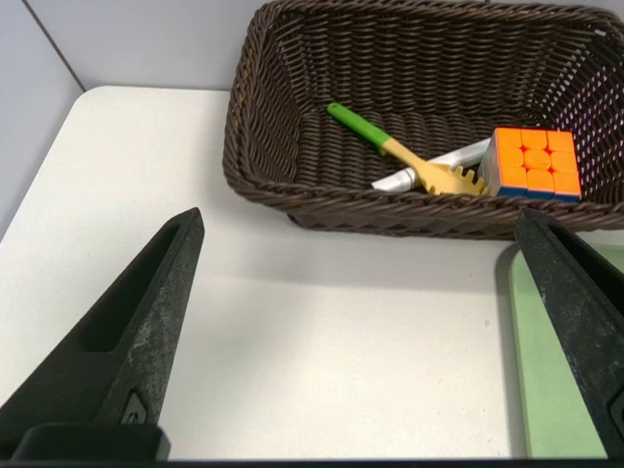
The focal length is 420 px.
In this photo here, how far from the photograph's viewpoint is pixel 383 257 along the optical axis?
34.8 centimetres

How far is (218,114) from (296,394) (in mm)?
290

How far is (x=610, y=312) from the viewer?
81 mm

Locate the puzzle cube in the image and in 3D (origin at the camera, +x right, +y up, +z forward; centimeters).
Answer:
(531, 162), at (16.1, 5.2, 30.1)

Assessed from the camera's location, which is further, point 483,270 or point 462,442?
point 483,270

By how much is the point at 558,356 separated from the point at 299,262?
0.207 metres

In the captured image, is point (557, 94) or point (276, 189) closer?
point (276, 189)

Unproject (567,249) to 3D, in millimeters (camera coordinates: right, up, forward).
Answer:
(63, -4, 101)

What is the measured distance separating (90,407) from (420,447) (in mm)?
268

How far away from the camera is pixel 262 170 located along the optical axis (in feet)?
1.007

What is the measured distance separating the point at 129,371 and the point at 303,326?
25.7 centimetres

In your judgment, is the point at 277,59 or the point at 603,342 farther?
the point at 277,59

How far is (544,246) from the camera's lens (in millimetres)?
105

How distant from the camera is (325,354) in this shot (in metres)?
0.314

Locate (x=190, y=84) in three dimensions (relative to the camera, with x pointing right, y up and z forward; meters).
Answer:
(-0.131, 0.162, 0.454)

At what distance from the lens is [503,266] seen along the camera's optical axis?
33.7 centimetres

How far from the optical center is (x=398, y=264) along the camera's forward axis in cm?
34.4

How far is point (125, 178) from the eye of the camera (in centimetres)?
40.6
